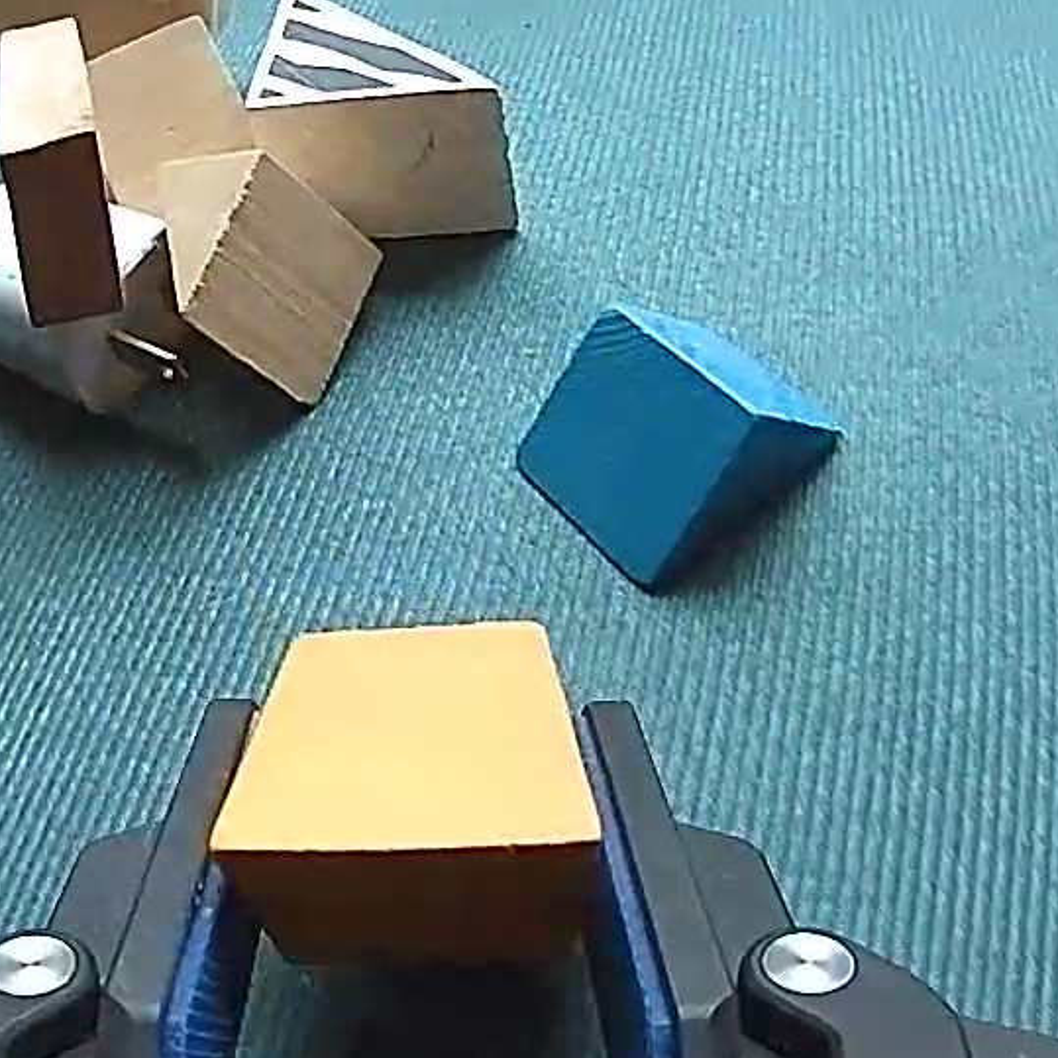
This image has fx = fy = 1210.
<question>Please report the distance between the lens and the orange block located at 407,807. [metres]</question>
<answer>0.094</answer>
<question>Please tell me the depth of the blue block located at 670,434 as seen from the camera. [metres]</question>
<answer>0.154</answer>
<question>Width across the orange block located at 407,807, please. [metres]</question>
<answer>0.030</answer>
